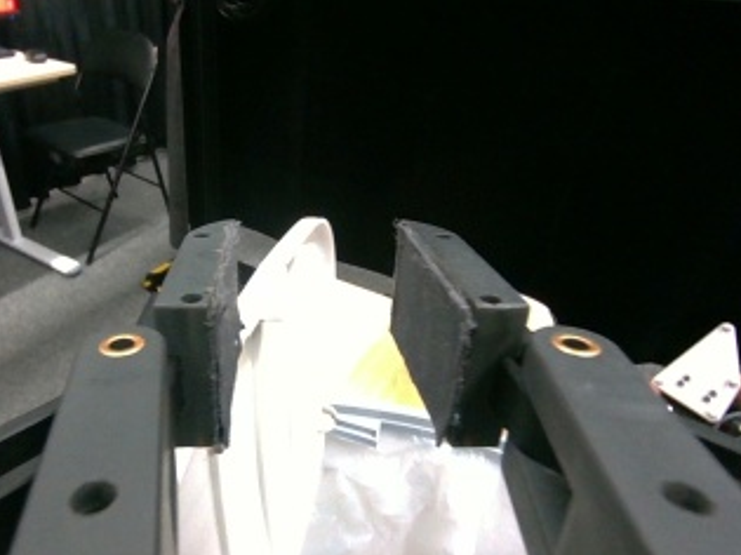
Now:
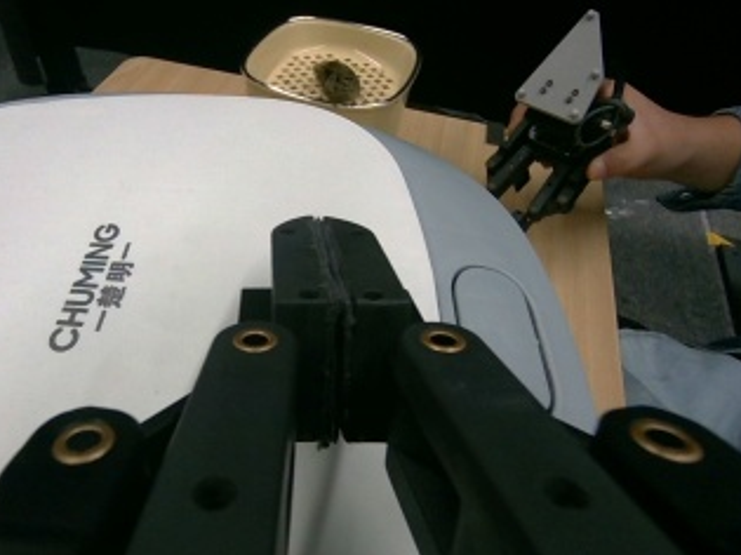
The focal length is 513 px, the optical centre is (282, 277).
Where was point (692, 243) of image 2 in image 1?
out of view
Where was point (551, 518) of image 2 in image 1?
on the gripper
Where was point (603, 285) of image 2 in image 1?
out of view
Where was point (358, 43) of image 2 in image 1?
hidden
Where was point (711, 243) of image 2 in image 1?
out of view
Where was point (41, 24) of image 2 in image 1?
[199, 203]
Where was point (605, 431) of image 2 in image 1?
on the gripper
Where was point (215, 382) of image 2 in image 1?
on the gripper
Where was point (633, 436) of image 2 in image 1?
on the gripper
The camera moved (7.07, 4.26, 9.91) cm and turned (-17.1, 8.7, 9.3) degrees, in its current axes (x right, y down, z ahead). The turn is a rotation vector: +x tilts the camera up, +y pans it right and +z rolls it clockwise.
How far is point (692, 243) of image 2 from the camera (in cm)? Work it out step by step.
Match in image 1: out of view, so can't triangulate
Depth ≈ 144.7 cm
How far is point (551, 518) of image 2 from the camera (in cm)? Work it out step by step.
Match in image 1: it moves with the camera, so can't triangulate
Depth ≈ 4.8 cm
